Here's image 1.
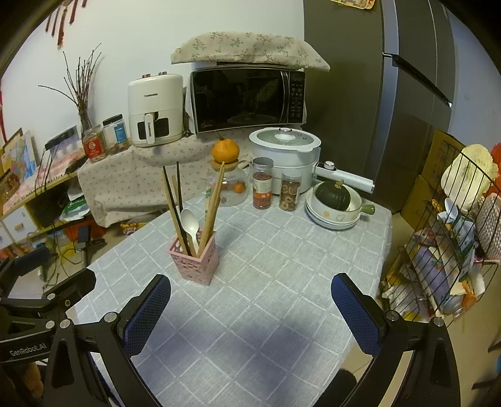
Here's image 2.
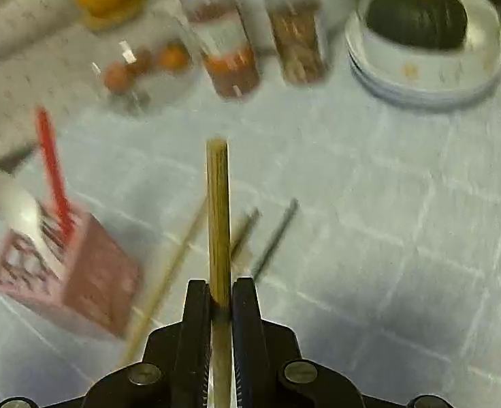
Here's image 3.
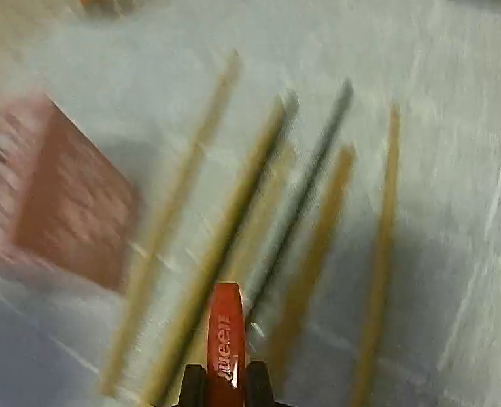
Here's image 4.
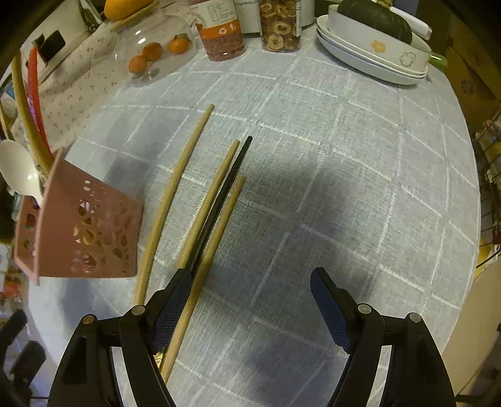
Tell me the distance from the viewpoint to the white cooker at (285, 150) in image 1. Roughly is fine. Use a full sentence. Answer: In camera coordinates, the white cooker at (285, 150) in image 1 has a depth of 0.51 metres.
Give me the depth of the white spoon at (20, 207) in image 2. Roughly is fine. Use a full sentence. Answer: The white spoon at (20, 207) in image 2 has a depth from the camera of 0.28 metres.
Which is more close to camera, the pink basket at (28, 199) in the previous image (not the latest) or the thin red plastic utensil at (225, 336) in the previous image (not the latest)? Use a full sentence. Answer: Of the thin red plastic utensil at (225, 336) in the previous image (not the latest) and the pink basket at (28, 199) in the previous image (not the latest), the one nearer the lens is the thin red plastic utensil.
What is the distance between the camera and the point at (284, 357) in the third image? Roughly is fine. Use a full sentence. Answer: The range from the camera to the point at (284, 357) in the third image is 0.18 metres.
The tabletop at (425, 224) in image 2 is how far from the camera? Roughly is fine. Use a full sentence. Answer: The tabletop at (425, 224) in image 2 has a depth from the camera of 0.32 metres.
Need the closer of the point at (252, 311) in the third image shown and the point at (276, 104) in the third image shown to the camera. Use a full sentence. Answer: Of the point at (252, 311) in the third image shown and the point at (276, 104) in the third image shown, the one in front from the camera's view is the point at (252, 311) in the third image shown.
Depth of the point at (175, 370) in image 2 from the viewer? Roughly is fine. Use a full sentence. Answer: The camera's distance to the point at (175, 370) in image 2 comes out to 0.08 metres.
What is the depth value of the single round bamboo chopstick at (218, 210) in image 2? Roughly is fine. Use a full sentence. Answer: From the lens, the single round bamboo chopstick at (218, 210) in image 2 is about 0.13 metres away.
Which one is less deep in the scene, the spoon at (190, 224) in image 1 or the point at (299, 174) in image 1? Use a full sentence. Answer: Comparing how far the spoon at (190, 224) in image 1 and the point at (299, 174) in image 1 are from the camera, the nearer is the spoon at (190, 224) in image 1.
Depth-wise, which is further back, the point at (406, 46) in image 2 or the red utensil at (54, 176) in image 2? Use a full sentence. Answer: Depth comparison of the point at (406, 46) in image 2 and the red utensil at (54, 176) in image 2: the farther is the point at (406, 46) in image 2.
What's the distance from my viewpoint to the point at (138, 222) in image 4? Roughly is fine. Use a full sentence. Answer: The camera sees the point at (138, 222) in image 4 at a depth of 0.15 metres.
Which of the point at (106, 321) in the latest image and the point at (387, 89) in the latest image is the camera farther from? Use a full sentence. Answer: Of the point at (106, 321) in the latest image and the point at (387, 89) in the latest image, the more remote from the camera is the point at (387, 89) in the latest image.
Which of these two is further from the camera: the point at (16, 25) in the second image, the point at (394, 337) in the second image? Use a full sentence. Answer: Of the pair the point at (16, 25) in the second image and the point at (394, 337) in the second image, the one farther out is the point at (16, 25) in the second image.
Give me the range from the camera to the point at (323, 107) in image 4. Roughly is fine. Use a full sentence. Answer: From the lens, the point at (323, 107) in image 4 is about 0.15 metres away.
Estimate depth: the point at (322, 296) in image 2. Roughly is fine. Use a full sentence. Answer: The distance between the lens and the point at (322, 296) in image 2 is 0.31 metres.
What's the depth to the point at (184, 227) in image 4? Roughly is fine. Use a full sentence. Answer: In camera coordinates, the point at (184, 227) in image 4 has a depth of 0.15 metres.
